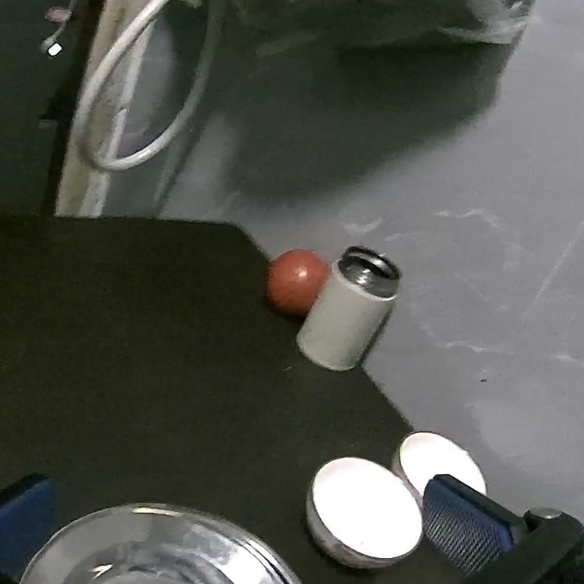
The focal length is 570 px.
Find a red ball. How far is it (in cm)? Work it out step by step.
Pixel: (298, 273)
Endpoints: (278, 311), (309, 250)
Apparent size = sqrt((309 - 278)^2 + (311 - 250)^2) = 68 px
Actual size ≈ 7.0 cm
Distance from the camera = focal length * actual size / apparent size = 570 * 7.0 / 68 = 58.7 cm
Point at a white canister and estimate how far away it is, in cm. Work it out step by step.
Pixel: (353, 304)
Endpoints: (321, 366), (378, 254)
Apparent size = sqrt((378 - 321)^2 + (366 - 254)^2) = 126 px
Actual size ≈ 12.1 cm
Distance from the camera = focal length * actual size / apparent size = 570 * 12.1 / 126 = 54.7 cm
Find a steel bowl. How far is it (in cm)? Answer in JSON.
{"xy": [124, 569], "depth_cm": 30.0}
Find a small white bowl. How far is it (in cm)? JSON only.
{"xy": [366, 521], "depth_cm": 36.6}
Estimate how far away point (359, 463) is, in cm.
40.8
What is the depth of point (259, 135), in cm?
69.4
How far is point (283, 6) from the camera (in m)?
0.43
